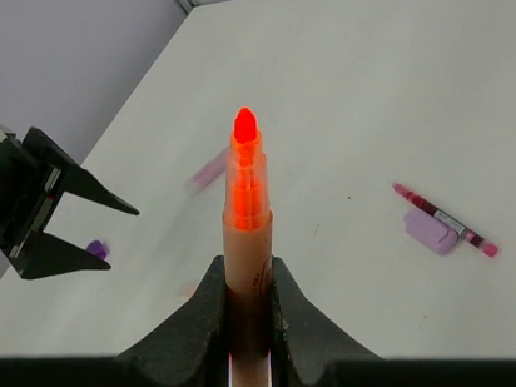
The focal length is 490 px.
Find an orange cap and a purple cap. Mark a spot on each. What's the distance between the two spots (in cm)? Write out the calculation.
Orange cap: pixel (246, 174), depth ≈ 9.9 cm
Purple cap: pixel (423, 227), depth ≈ 40.6 cm
Difference in the image plane ≈ 14.4 cm
Depth difference = 40.6 - 9.9 = 30.7 cm
Distance = √(difference in the image plane² + depth difference²) = √(14.4² + 30.7²) = 33.9 cm
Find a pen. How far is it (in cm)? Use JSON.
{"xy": [465, 233], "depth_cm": 39.0}
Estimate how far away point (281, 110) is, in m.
0.624
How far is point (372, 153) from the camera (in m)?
0.501
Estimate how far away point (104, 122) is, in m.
0.929
